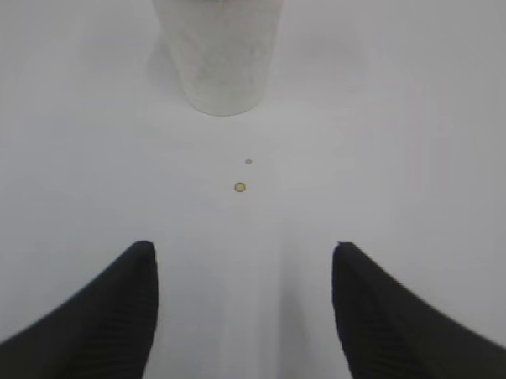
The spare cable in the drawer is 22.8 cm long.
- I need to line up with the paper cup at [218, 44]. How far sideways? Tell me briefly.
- About 0.013 m left, I think.
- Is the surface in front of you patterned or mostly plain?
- mostly plain
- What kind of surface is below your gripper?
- It is a smooth, pale surface.
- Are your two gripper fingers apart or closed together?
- Your gripper fingers are apart.
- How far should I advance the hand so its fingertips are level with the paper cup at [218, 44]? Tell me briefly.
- Around 0.111 m to go.
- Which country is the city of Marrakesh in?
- Marrakesh is in Morocco.
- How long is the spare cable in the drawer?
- The spare cable is 22.8 cm long.
